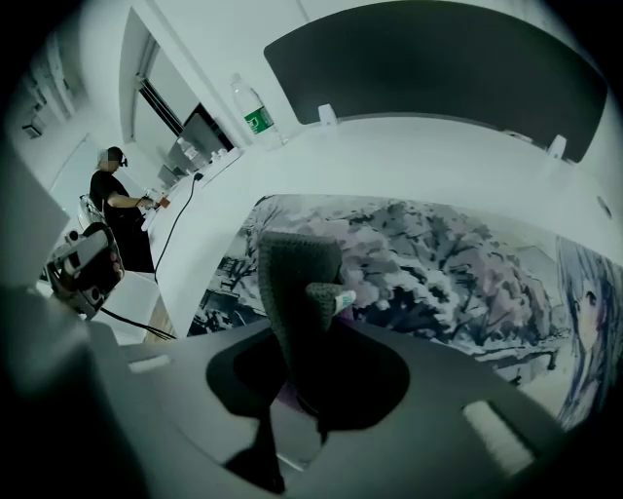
<question>The point at 298,161 or the dark cloth seen at 297,282: which one is nearer the camera?</question>
<answer>the dark cloth seen at 297,282</answer>
<question>The point at 195,263 or the point at 266,239: which one is nearer the camera?</question>
<answer>the point at 266,239</answer>
<question>The point at 215,221 or the point at 406,183: which one is nearer the camera?</question>
<answer>the point at 406,183</answer>
<question>The point at 242,313 or the point at 409,231: which one is nearer the camera?</question>
<answer>the point at 409,231</answer>
